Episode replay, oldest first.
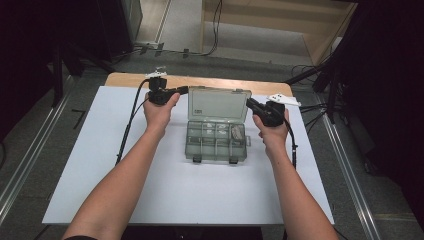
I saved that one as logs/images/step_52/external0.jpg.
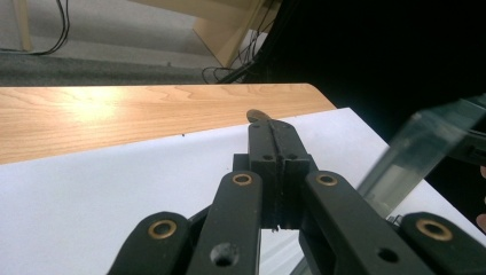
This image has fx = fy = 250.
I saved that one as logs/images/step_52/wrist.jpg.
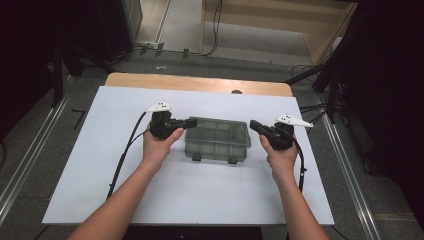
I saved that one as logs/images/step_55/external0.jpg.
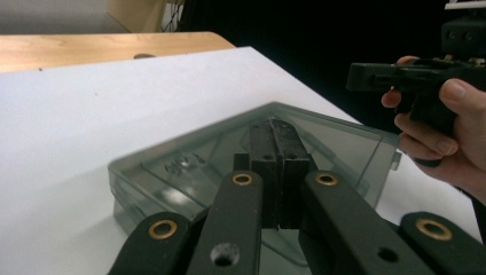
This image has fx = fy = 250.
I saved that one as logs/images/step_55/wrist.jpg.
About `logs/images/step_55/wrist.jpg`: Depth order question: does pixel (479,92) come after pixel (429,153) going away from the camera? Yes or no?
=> No
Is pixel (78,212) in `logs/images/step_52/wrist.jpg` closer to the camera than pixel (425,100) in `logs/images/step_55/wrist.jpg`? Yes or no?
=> Yes
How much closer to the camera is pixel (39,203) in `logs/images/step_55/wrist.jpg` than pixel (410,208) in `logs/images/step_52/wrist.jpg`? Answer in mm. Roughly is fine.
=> 203mm
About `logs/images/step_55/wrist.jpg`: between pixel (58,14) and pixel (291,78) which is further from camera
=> Pixel (58,14)
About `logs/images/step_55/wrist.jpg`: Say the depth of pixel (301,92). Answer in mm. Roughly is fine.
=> 472mm
